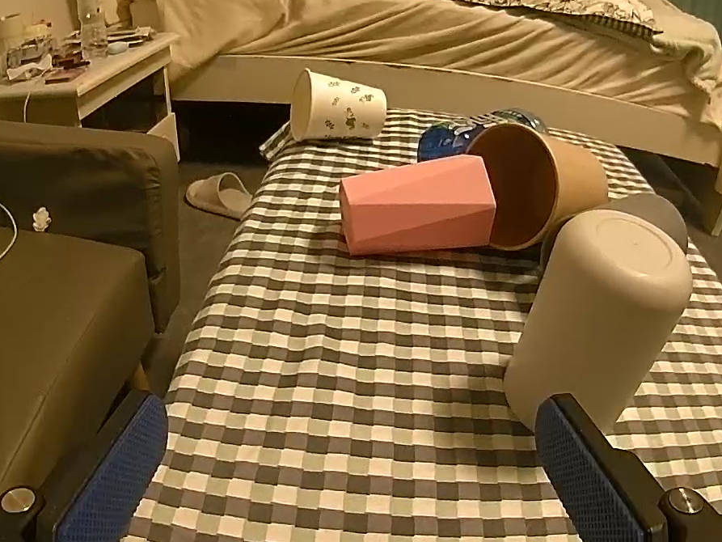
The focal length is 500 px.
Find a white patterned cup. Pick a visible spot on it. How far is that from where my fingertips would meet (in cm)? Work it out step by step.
Where the fingertips would meet: at (349, 390), depth: about 13.1 cm
White patterned cup: at (330, 107), depth: about 44.6 cm
Forward = object depth - fingertip depth = 44.6 - 13.1 = 31.5 cm
Right of the fingertips: about -1.8 cm
Down from the fingertips: about -17.7 cm
Straight-line distance = sqrt(forward^2 + right^2 + down^2) = sqrt(31.5^2 + (-1.8)^2 + (-17.7)^2) = 36.2 cm
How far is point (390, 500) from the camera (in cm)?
20.0
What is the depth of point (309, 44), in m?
1.254
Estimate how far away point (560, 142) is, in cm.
31.5
